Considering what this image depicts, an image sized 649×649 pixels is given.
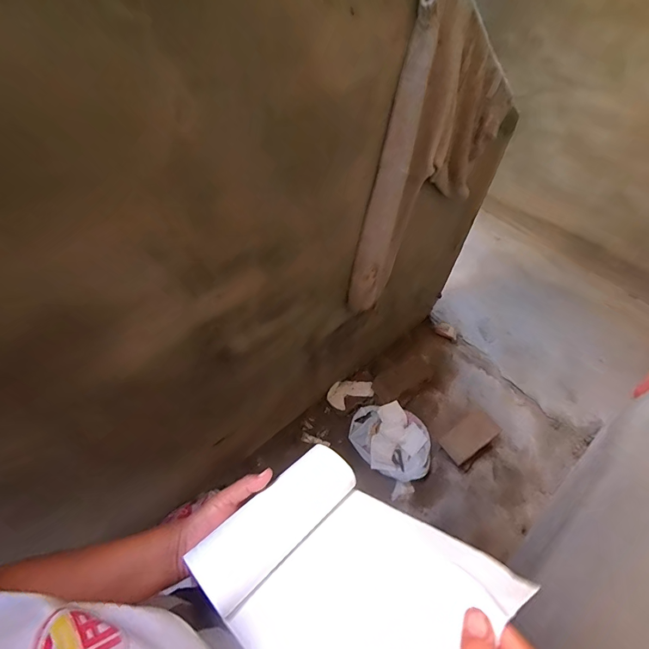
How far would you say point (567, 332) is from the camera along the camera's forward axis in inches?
76.20

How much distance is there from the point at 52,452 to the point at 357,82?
925 millimetres

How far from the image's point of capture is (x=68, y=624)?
0.222m

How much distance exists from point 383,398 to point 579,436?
35.48 inches

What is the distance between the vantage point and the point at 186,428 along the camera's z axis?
1.004 m

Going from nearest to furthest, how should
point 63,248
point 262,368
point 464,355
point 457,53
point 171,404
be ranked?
1. point 63,248
2. point 457,53
3. point 171,404
4. point 262,368
5. point 464,355

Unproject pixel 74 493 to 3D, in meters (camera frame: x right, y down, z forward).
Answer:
(-0.573, 0.386, 0.833)

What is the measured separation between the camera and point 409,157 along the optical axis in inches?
31.11

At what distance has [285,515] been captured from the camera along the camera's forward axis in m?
0.420

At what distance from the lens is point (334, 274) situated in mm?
987

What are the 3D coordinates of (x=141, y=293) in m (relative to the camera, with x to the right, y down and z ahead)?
(-0.319, -0.054, 0.633)

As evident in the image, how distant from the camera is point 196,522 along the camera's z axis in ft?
1.339

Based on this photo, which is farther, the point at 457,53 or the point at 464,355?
the point at 464,355

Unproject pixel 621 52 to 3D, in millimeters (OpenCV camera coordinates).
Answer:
(1432, -1311, 1754)

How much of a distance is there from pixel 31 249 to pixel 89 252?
0.227 feet

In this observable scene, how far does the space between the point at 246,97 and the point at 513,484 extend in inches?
64.03

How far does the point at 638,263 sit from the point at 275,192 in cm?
228.6

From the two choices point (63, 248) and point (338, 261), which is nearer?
point (63, 248)

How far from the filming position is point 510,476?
4.933 ft

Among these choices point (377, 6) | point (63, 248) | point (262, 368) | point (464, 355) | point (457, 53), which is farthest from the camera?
point (464, 355)

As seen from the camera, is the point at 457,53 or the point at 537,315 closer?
the point at 457,53

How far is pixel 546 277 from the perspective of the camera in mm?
2399

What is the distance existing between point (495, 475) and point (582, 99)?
1.980 m
